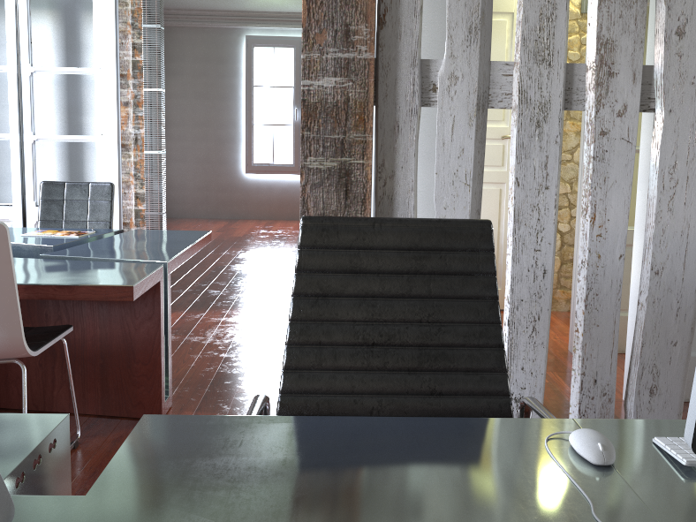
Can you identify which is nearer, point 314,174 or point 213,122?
point 314,174

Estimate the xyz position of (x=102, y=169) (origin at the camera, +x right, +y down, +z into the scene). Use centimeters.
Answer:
(-160, -60, 513)

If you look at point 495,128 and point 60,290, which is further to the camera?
point 495,128

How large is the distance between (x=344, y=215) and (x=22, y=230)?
2959mm

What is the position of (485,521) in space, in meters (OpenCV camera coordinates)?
(0.17, 0.31, 0.95)

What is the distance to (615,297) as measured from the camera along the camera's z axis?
6.70 feet

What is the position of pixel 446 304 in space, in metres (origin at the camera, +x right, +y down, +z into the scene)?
(0.21, 0.09, 1.68)

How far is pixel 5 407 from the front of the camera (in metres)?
3.44

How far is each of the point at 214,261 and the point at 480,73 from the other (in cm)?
598

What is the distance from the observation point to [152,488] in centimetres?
102

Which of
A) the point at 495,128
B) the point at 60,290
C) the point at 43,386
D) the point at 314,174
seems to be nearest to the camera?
the point at 314,174

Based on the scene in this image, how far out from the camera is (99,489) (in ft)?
3.34

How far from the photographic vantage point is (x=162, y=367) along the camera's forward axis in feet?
10.8

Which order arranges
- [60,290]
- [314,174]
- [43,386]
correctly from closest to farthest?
[314,174]
[60,290]
[43,386]

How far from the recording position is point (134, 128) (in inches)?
200

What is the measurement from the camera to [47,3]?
5313 mm

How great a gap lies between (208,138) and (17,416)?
1062cm

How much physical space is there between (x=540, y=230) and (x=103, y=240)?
2634mm

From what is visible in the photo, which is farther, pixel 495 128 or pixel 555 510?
pixel 495 128

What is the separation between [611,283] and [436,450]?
1.06 meters

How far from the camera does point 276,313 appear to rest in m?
5.40

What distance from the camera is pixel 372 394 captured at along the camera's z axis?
1640mm

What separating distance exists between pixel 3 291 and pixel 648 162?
2.64m
